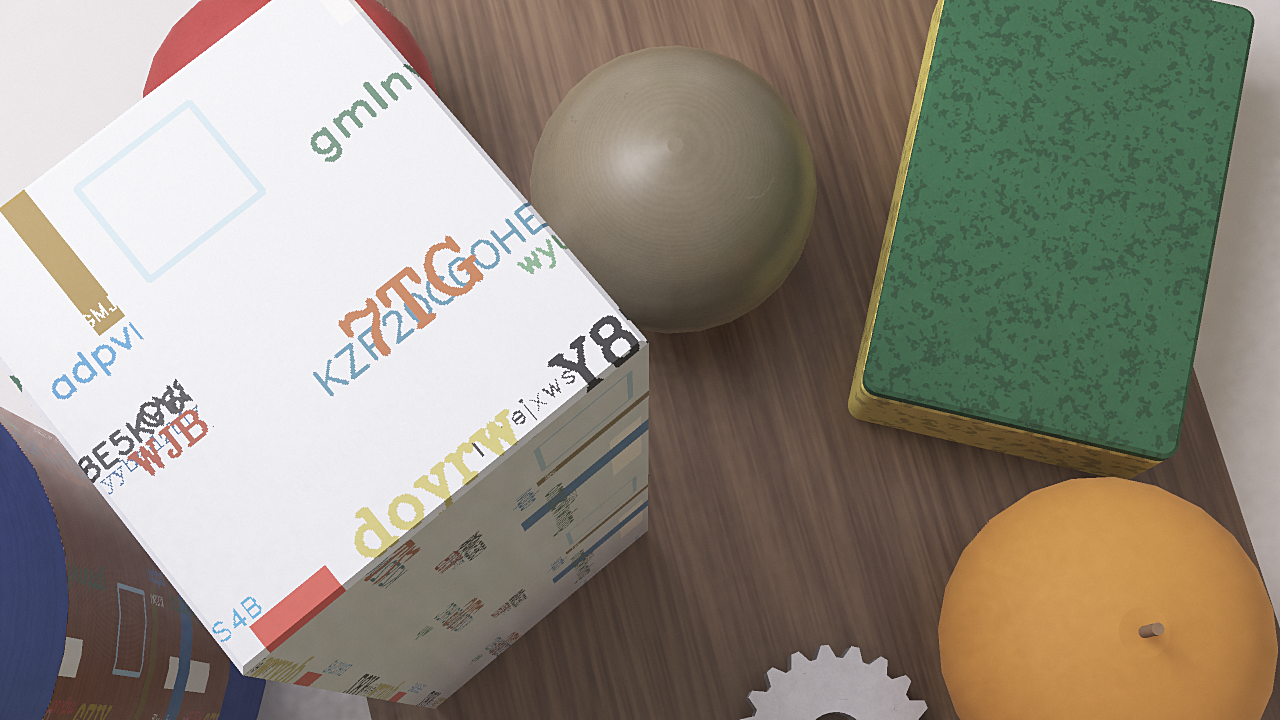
(1) quick check: the box at pixel x=328, y=362 or the sponge at pixel x=1055, y=228 closer to cam?
Solution: That would be the box.
(2) is the camera less than 20 centimeters away from the ball at pixel x=677, y=185
(yes/no)
Solution: no
(3) how far is the sponge at pixel x=1055, y=228 from the box at pixel x=328, y=362 in real life
(in centimetres)
Solution: It comes to 23.1 centimeters.
(4) Which one's nearer, the spot at x=170, y=593 or the spot at x=937, y=186?
Solution: Should be the spot at x=170, y=593.
